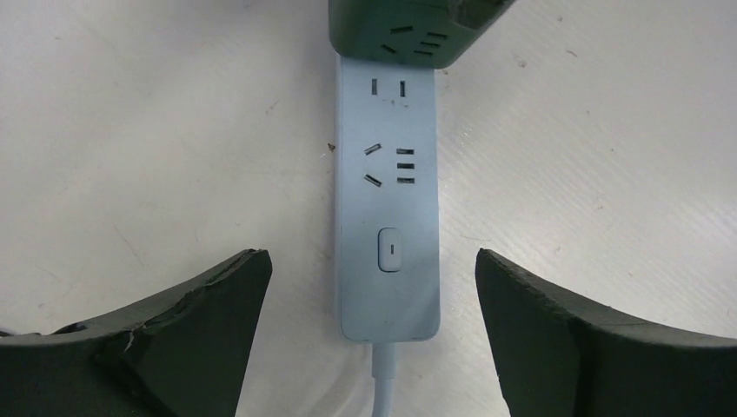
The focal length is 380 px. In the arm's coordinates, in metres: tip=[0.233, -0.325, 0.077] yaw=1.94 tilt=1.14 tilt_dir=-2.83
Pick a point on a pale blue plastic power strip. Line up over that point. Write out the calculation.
Pale blue plastic power strip: pixel (388, 217)
Spot straight below the gripper: (373, 254)
Gap right in the picture ≈ 0.006 m
Gap up in the picture ≈ 0.016 m
Picture right, in the arm's axes = (cos(yaw), sin(yaw)) = (cos(1.94), sin(1.94)) = (-0.361, 0.933)
Picture up, in the arm's axes = (-sin(yaw), cos(yaw)) = (-0.933, -0.361)
Move = gap right * picture right + gap up * picture up = 0.006 * (-0.361, 0.933) + 0.016 * (-0.933, -0.361) = (-0.017, 0.000) m
Goal = tip + move = (0.233, -0.325) + (-0.017, 0.000) = (0.216, -0.325) m
Length of the move = sqrt((-0.017)^2 + 0.000^2) = 0.017 m
Lined up before the move (within 0.02 m)? 0.017 < 0.02, so yes
